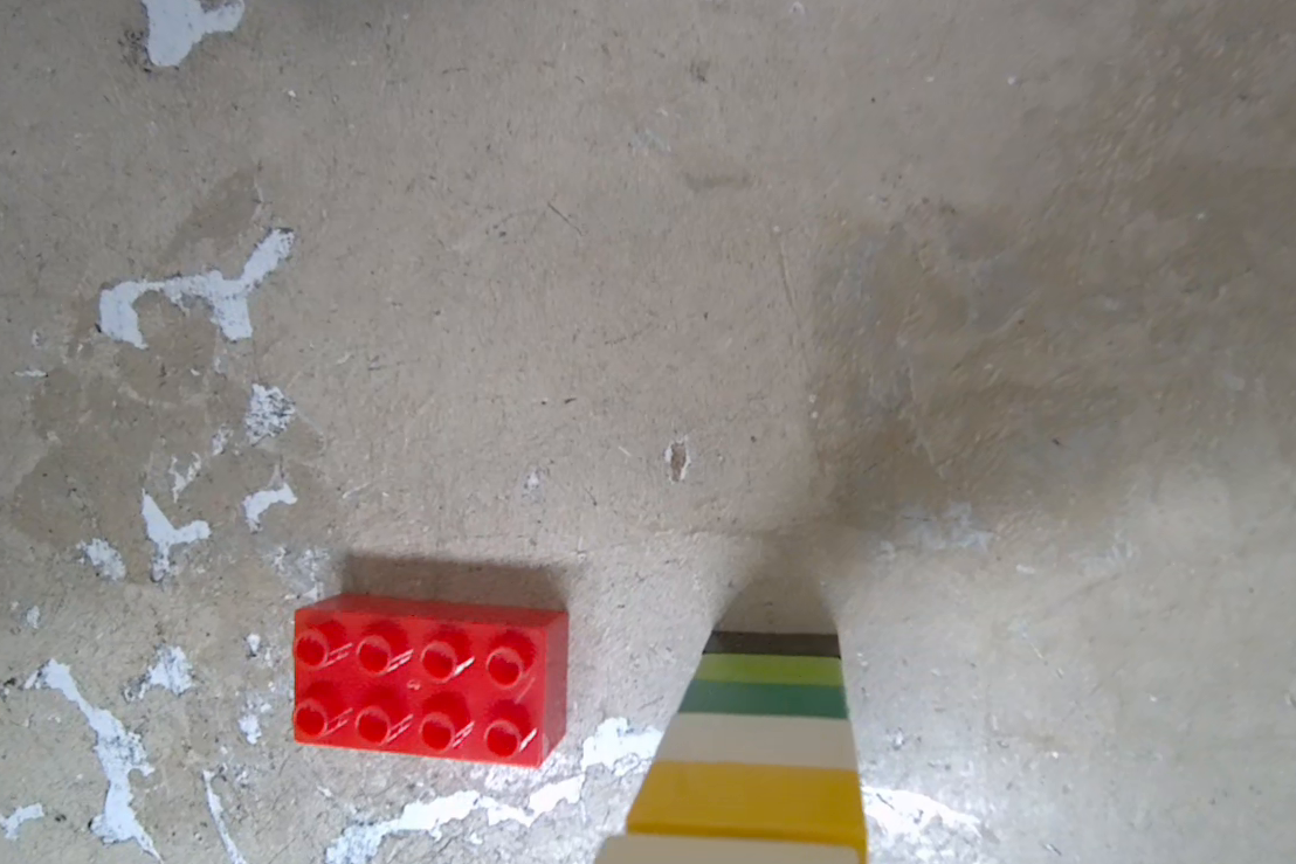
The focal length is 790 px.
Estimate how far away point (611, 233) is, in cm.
19.6
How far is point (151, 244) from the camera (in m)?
0.21
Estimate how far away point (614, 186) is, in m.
0.20
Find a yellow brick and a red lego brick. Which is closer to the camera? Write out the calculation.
Yellow brick: pixel (696, 797), depth ≈ 11.9 cm
Red lego brick: pixel (415, 676), depth ≈ 19.1 cm
Comparison: 11.9 < 19.1
Answer: yellow brick
